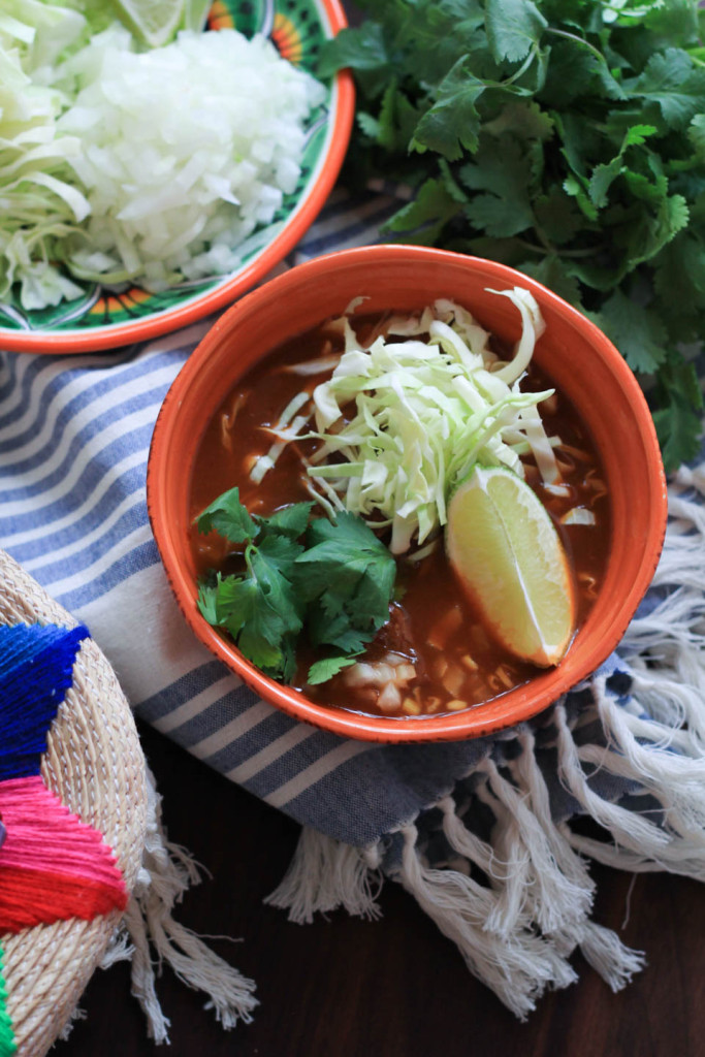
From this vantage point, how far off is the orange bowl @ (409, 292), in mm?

Its depth is about 424mm.

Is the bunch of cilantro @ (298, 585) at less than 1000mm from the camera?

Yes

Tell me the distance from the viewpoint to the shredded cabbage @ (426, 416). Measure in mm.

Roughly 401mm from the viewpoint.

